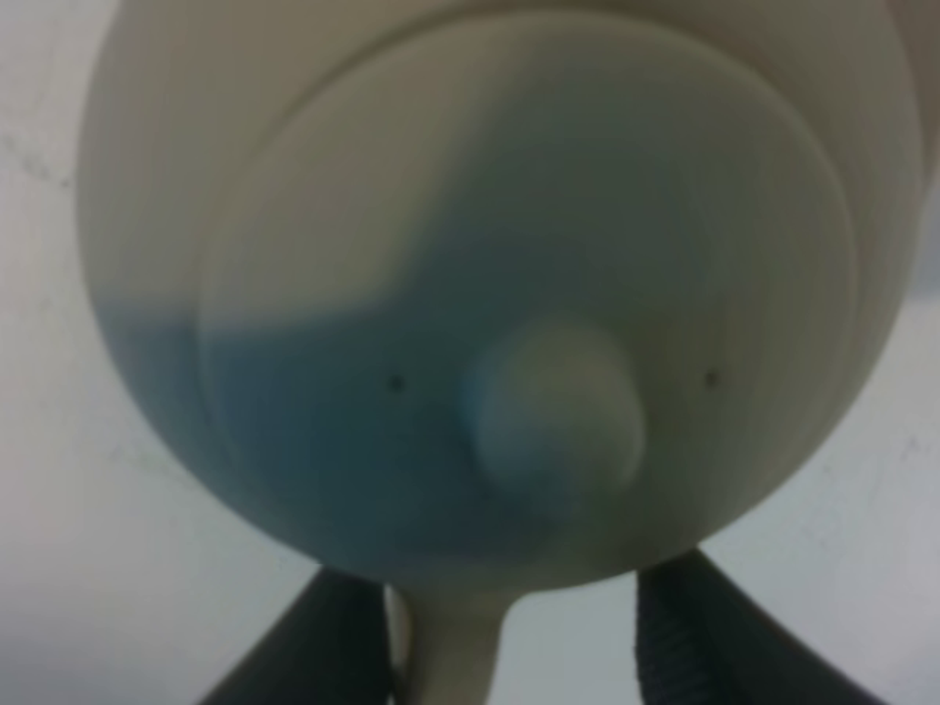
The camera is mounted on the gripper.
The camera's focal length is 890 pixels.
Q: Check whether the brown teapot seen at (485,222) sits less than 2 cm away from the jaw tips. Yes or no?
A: No
